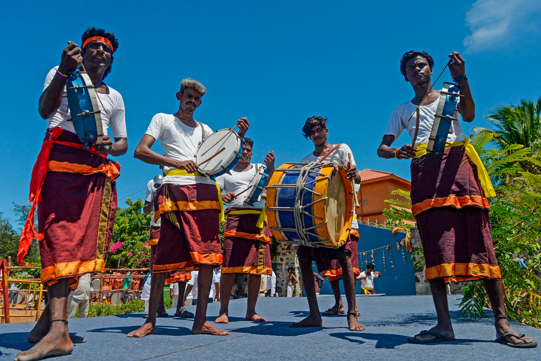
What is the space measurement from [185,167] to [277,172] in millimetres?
907

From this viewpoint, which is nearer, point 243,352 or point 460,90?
point 243,352

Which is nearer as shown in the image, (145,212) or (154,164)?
(154,164)

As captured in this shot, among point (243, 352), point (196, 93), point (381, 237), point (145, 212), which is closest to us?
point (243, 352)

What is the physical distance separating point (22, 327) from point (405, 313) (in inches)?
177

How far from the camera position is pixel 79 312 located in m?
7.69

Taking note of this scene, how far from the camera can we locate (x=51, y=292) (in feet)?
8.79

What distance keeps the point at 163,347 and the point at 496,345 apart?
237 centimetres

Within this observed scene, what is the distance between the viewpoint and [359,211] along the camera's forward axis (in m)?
32.8

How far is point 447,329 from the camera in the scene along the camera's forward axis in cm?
303

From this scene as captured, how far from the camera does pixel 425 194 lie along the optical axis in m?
3.26

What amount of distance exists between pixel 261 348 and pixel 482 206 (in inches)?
79.7

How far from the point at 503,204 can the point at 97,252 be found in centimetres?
387

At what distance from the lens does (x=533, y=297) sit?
4.85 m

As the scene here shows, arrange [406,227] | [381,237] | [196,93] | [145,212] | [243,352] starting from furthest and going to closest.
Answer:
[381,237] → [145,212] → [406,227] → [196,93] → [243,352]

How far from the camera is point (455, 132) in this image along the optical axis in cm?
342

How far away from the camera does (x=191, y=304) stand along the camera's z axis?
446 inches

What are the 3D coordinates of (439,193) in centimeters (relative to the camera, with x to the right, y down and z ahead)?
(137, 10, 317)

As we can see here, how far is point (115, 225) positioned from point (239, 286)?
496 inches

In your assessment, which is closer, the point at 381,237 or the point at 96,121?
the point at 96,121

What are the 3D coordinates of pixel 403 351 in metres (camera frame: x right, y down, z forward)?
(0.92, 1.17, 2.69)

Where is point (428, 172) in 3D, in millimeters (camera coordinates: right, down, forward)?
(1328, -64, 3271)

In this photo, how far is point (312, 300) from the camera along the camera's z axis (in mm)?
4055
